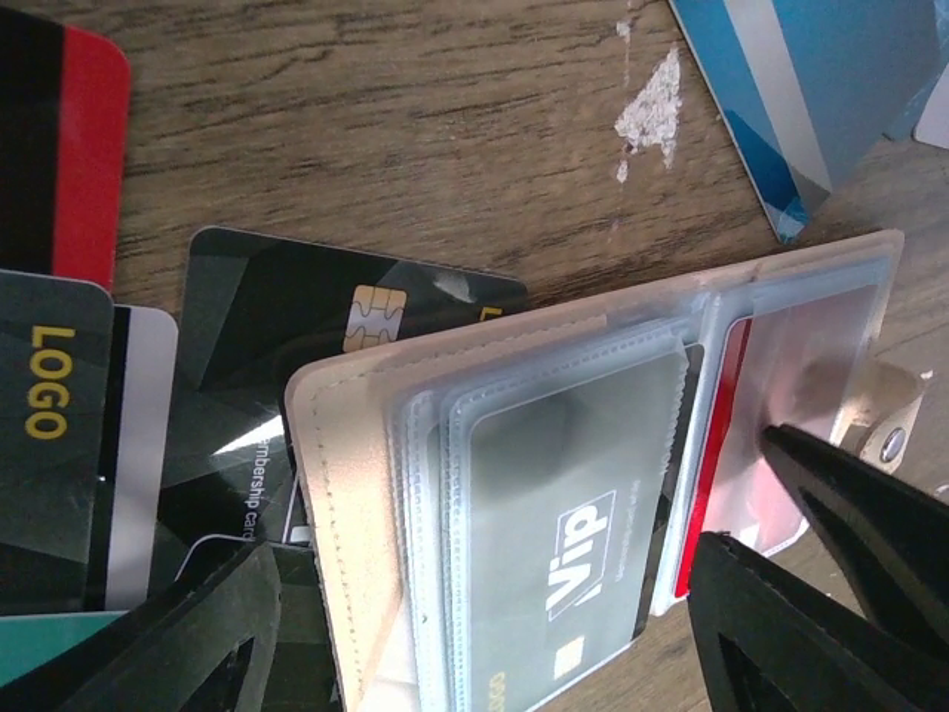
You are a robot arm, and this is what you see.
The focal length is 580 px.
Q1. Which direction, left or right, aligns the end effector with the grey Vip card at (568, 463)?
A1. Right.

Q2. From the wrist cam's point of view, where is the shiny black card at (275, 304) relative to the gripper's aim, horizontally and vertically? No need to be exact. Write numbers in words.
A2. Three centimetres left, four centimetres up.

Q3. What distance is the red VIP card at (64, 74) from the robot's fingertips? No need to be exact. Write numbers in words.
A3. Nine centimetres.

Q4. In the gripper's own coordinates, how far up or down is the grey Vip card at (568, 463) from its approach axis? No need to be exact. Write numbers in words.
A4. One centimetre up.

